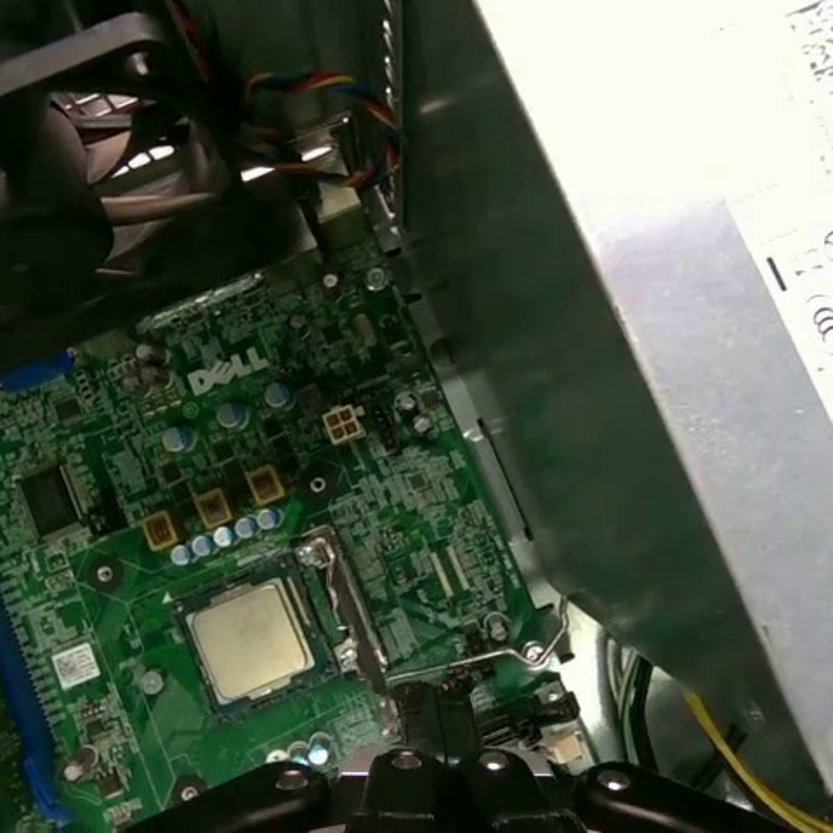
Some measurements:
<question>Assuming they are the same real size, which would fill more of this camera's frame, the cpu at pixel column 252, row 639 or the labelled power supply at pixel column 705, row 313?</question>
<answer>The labelled power supply.</answer>
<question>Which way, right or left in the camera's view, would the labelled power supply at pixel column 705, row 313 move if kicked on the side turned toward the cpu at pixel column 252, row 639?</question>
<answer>Right.</answer>
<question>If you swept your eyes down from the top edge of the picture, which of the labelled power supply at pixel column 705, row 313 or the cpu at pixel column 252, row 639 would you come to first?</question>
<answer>The labelled power supply.</answer>
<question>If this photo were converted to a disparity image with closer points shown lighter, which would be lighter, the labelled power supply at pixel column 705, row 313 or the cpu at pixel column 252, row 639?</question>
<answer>The labelled power supply.</answer>
